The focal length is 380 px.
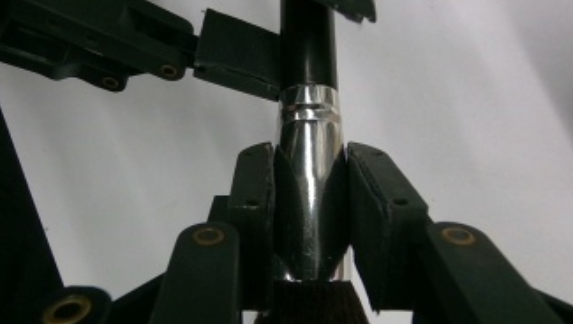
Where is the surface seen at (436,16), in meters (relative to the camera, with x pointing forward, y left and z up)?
(0.199, -0.078, 0.076)

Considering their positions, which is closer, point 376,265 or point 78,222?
point 376,265

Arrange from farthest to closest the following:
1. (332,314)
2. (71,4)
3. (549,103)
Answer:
1. (549,103)
2. (71,4)
3. (332,314)

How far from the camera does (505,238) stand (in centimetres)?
19.3

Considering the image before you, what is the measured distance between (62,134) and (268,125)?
0.113 meters

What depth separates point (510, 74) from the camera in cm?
19.6

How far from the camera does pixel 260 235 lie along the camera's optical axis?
0.070 m

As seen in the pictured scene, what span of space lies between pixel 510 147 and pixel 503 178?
0.016 metres

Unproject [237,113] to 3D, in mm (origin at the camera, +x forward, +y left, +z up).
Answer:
(201, 26, 26)

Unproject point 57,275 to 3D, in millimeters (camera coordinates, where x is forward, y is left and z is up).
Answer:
(207, 126, -62)

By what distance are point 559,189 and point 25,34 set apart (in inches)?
9.24

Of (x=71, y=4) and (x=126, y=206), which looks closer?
(x=71, y=4)

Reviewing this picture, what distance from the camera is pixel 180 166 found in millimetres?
202

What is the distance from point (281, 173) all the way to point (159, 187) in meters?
0.135

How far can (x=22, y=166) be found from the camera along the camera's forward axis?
20.7 cm

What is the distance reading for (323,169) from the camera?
3.19 inches

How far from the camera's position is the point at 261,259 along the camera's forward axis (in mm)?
71

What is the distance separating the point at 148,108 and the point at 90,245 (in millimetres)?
80

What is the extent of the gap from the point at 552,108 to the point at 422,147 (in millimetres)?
68

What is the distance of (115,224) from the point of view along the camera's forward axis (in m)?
0.202

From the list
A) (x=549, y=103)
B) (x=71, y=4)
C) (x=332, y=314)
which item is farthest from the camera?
(x=549, y=103)

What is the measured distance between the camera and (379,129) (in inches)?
7.78
